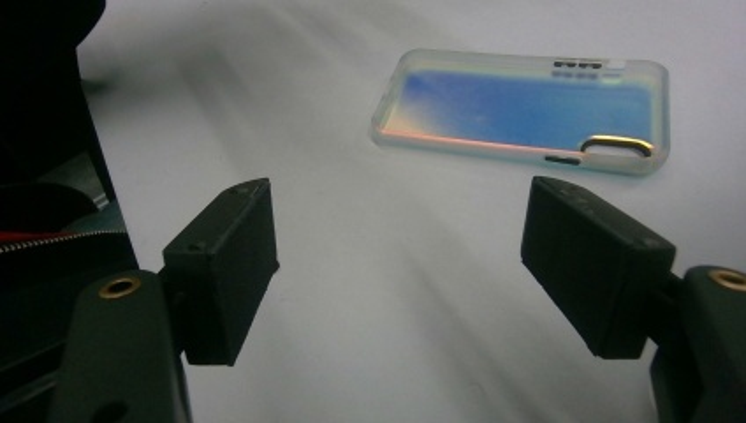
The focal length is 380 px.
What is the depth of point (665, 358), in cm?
7.0
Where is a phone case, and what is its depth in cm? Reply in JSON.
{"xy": [526, 106], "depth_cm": 21.4}
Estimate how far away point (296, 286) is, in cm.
18.2
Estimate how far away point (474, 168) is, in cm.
19.8
